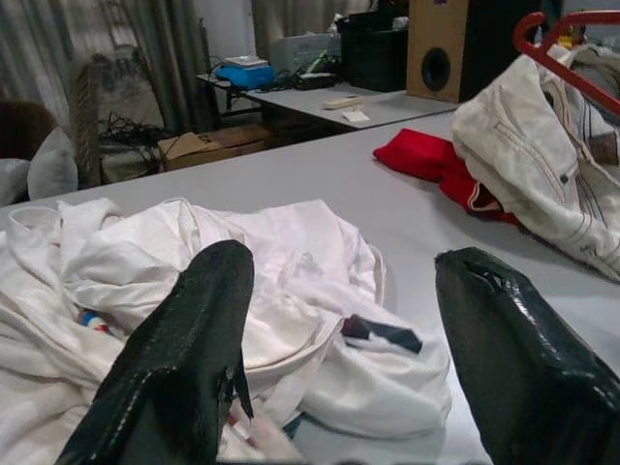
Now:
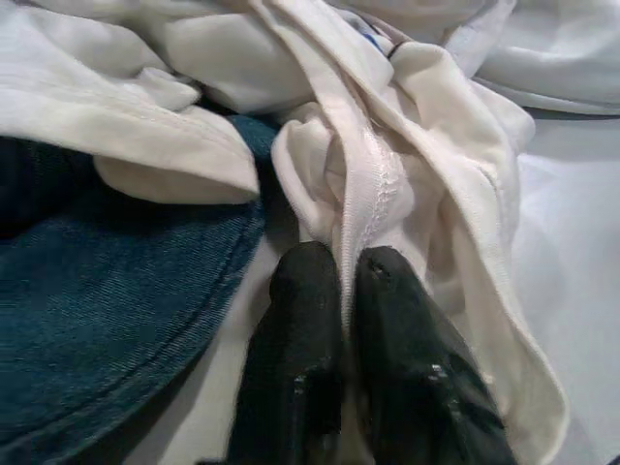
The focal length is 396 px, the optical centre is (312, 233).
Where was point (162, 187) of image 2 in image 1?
out of view
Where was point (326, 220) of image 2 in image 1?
out of view
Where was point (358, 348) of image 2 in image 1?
on the gripper
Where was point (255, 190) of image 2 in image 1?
out of view
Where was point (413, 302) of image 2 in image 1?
on the gripper
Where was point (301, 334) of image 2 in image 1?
on the gripper
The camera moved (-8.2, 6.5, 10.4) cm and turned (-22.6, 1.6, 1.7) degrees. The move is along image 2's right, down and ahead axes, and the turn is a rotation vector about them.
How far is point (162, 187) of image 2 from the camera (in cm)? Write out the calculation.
In image 1: out of view, so can't triangulate
Depth by eye ≈ 10.0 cm
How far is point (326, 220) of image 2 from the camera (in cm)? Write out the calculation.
In image 1: out of view, so can't triangulate
Depth by eye ≈ 10.2 cm
